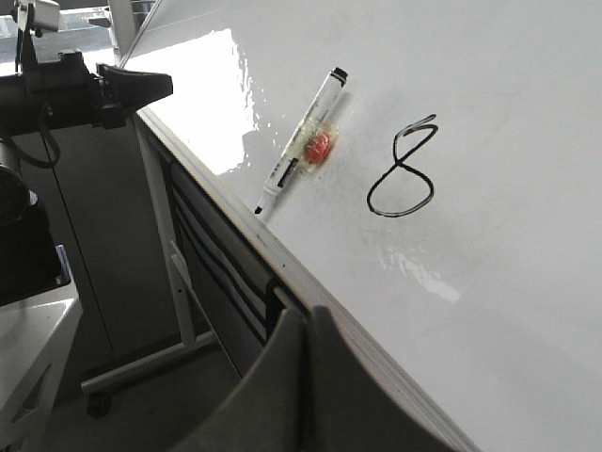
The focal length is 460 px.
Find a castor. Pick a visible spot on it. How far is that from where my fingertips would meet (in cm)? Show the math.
Where the fingertips would meet: pixel (307, 341), depth ≈ 11.7 cm
Castor: pixel (99, 403), depth ≈ 131.6 cm
Ahead = object depth - fingertip depth = 131.6 - 11.7 = 119.9 cm
Right of the fingertips ≈ -58.3 cm
Down from the fingertips ≈ 49.8 cm
Distance = √(ahead² + right² + down²) = √(119.9² + (-58.3)² + 49.8²) = 142.3 cm
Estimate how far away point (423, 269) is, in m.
0.286
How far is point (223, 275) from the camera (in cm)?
69.4
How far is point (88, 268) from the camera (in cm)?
115.5
